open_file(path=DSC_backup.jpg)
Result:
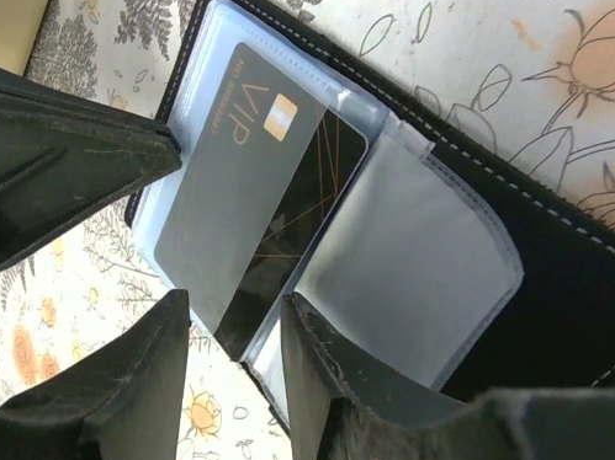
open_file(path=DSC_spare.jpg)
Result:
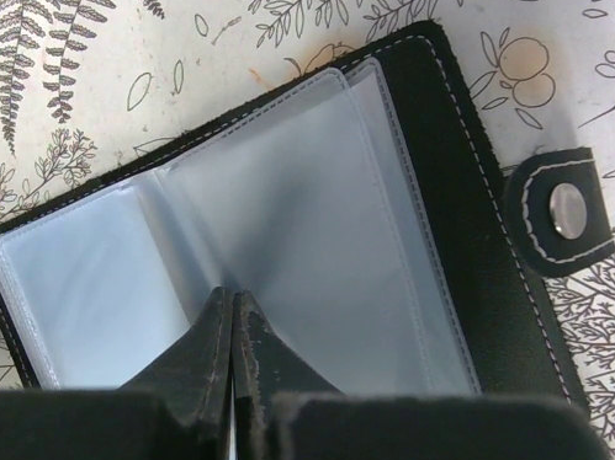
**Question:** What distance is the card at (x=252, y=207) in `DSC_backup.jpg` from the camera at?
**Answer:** 16 centimetres

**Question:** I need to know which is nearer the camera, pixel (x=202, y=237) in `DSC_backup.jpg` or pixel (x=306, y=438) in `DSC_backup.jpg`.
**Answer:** pixel (x=306, y=438) in `DSC_backup.jpg`

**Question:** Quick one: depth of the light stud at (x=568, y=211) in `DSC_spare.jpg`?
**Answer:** 13 centimetres

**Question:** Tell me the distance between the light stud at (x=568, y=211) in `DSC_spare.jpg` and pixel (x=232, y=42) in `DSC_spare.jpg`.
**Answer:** 9 centimetres

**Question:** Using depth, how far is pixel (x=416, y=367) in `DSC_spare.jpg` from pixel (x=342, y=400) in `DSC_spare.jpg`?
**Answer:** 11 centimetres

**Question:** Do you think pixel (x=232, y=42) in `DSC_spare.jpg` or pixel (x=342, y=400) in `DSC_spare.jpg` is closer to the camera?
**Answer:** pixel (x=342, y=400) in `DSC_spare.jpg`

